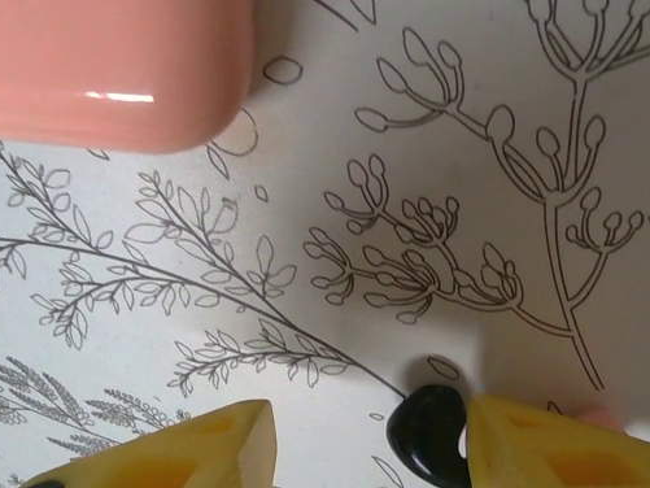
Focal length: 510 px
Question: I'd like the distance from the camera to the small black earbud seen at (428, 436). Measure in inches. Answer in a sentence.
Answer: Seen from the camera, the small black earbud seen at (428, 436) lies at a depth of 3.8 inches.

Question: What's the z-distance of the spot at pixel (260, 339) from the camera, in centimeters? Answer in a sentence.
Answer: The z-distance from the camera to the spot at pixel (260, 339) is 10.6 centimeters.

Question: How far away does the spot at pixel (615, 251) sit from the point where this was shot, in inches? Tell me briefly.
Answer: The depth of the spot at pixel (615, 251) is 3.1 inches.

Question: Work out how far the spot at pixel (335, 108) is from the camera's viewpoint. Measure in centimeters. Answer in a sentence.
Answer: From where the picture was taken, the spot at pixel (335, 108) is about 8.0 centimeters away.

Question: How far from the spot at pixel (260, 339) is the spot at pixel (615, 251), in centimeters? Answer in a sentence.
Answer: The distance of the spot at pixel (615, 251) from the spot at pixel (260, 339) is about 6.8 centimeters.

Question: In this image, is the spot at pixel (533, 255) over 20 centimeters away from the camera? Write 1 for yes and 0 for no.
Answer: 0

